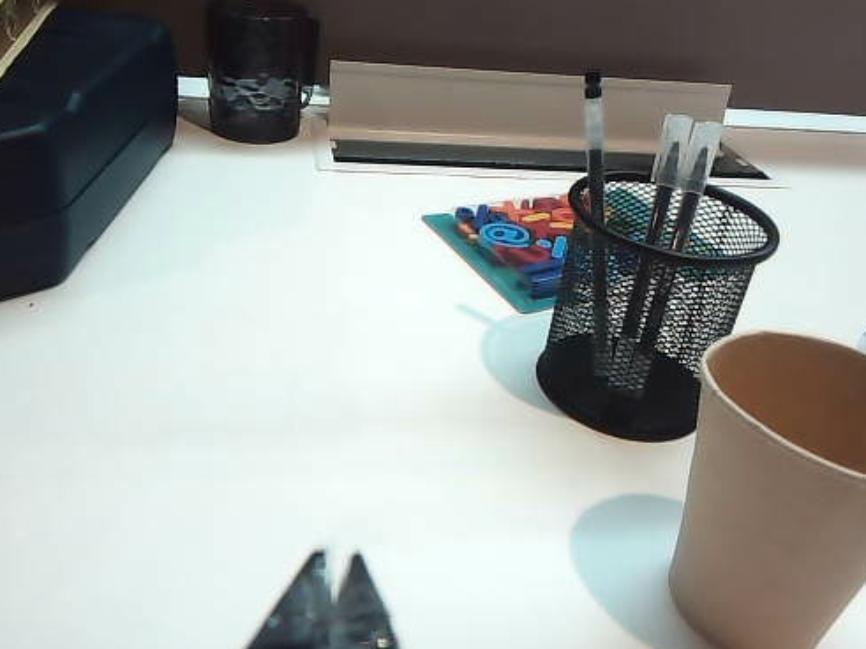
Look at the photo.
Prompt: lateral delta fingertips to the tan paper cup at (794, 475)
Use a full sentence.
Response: I need to move sideways to line up with the tan paper cup at (794, 475), and the move is 11.6 cm right.

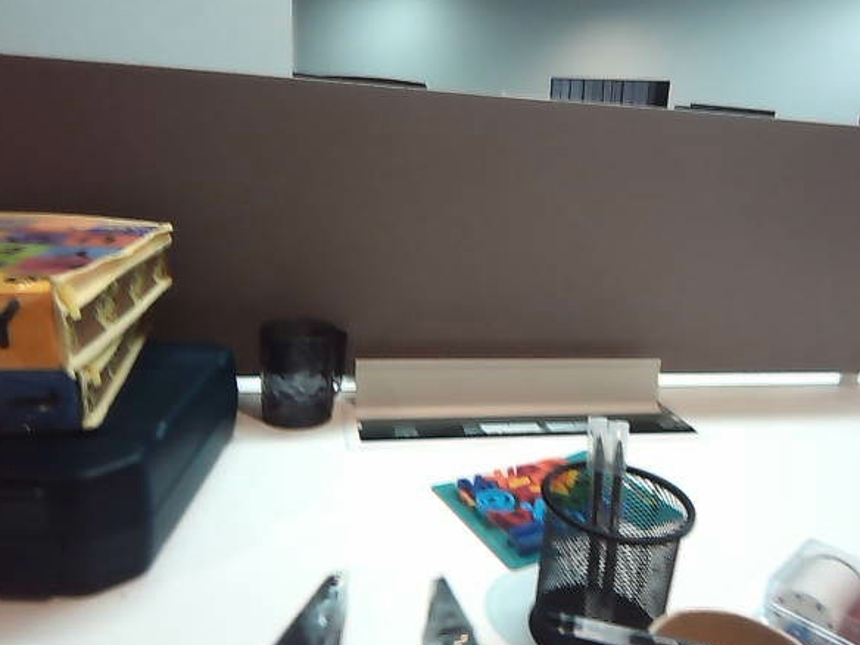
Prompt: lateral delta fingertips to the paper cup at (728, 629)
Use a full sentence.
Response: I need to move sideways to line up with the paper cup at (728, 629), and the move is 13.7 cm right.

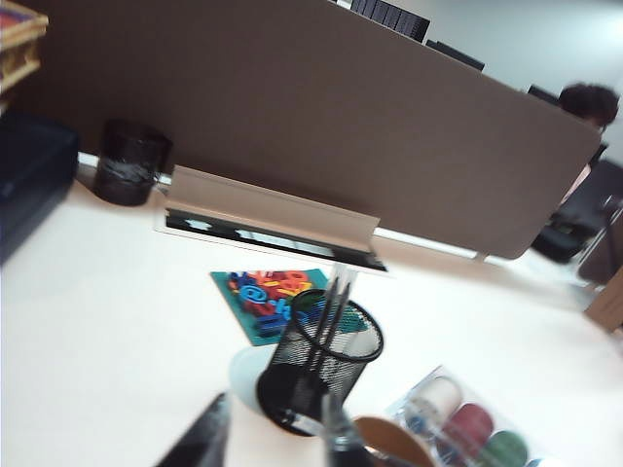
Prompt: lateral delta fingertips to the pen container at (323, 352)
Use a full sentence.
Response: I need to move sideways to line up with the pen container at (323, 352), and the move is 1.0 cm right.

